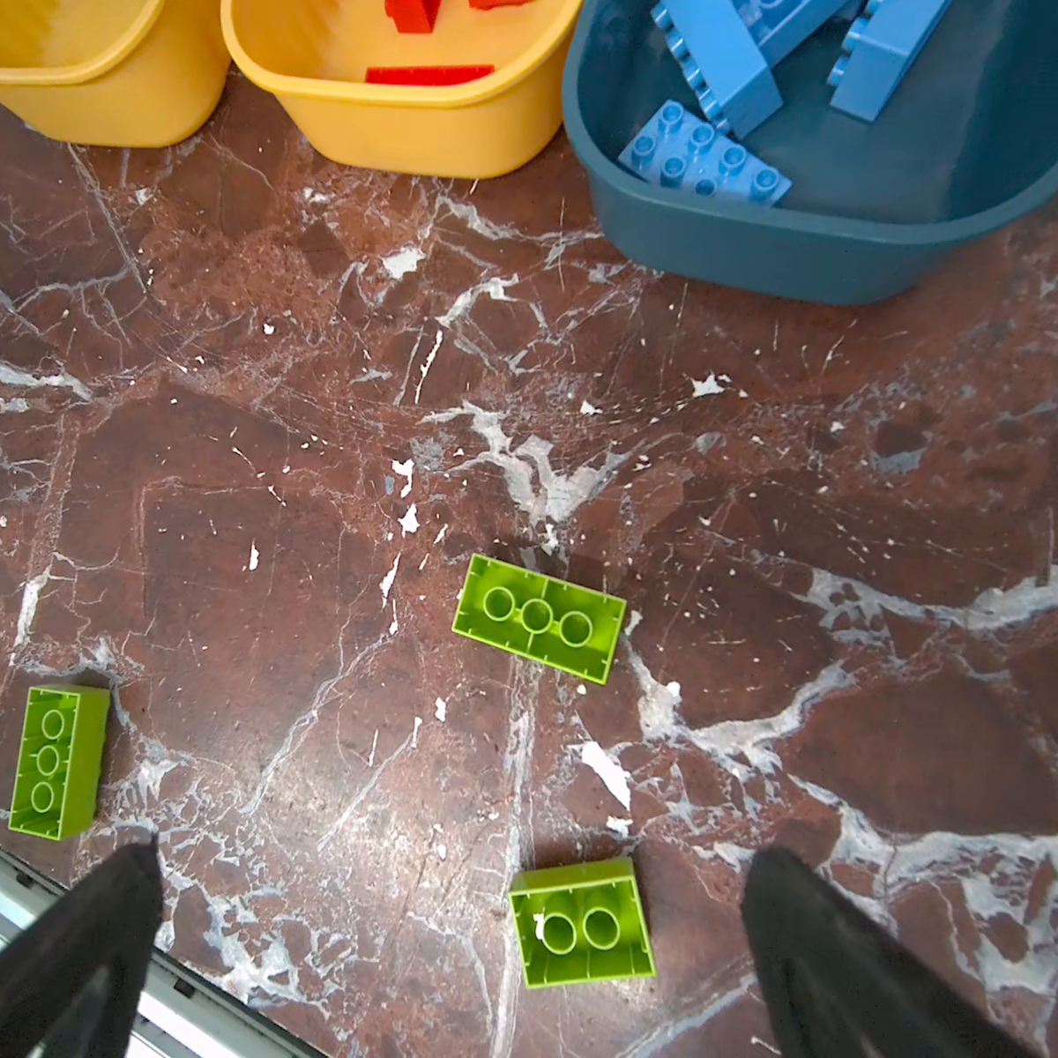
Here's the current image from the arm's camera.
Is the gripper opening of 1.9 cm wide enough to fit around the green lego at (63, 736)? Return JSON. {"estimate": false}
Along the camera's axes, how far is it from the blue lego at (680, 152) to the smaller green brick at (532, 614) in each of left/right, up/down and forward/back? Answer in cm. Count left and up and forward as positive. Return JSON. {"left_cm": 6.3, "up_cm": -18.2, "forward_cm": -0.6}
Please state whether the blue tub at (986, 134) is down or up from the green lego at (63, 736) in the image frame. Return JSON. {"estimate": "up"}
